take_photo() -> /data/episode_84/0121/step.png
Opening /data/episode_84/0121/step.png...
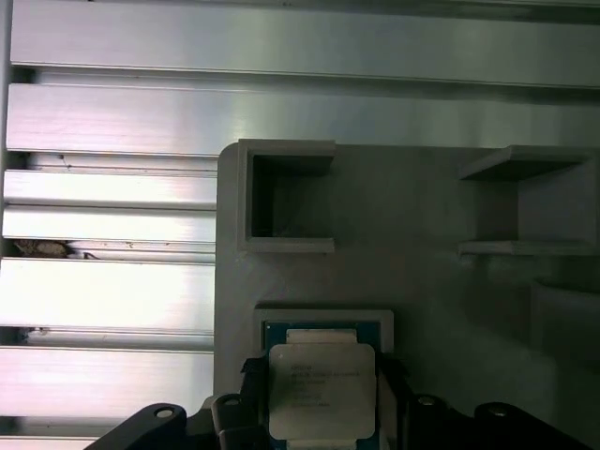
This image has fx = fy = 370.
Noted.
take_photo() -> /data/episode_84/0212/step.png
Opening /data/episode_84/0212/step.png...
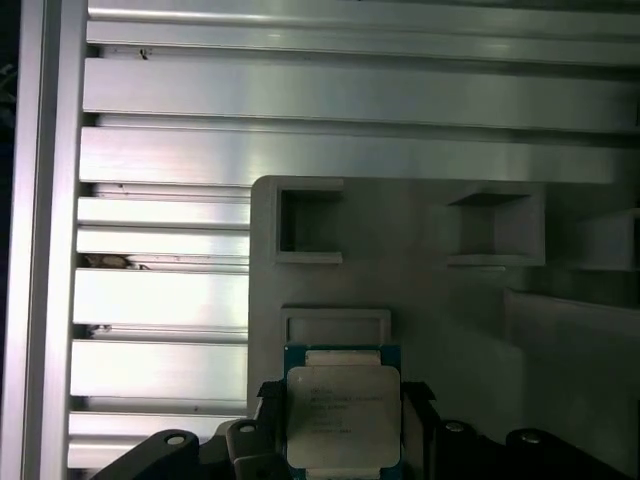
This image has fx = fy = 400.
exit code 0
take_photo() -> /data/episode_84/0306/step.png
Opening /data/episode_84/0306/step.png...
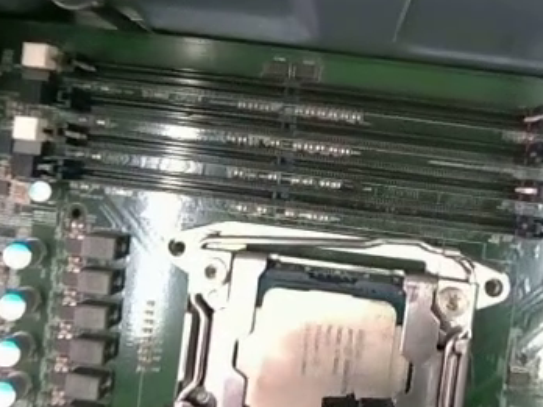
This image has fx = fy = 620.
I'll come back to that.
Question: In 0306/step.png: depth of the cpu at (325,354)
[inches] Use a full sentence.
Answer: The cpu at (325,354) sits 7.0 inches from the camera.

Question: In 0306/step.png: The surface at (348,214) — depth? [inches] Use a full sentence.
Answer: Measured from the camera, the surface at (348,214) is 7.2 inches away.

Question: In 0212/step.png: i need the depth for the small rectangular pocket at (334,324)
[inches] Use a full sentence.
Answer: The range from the camera to the small rectangular pocket at (334,324) is 8.0 inches.

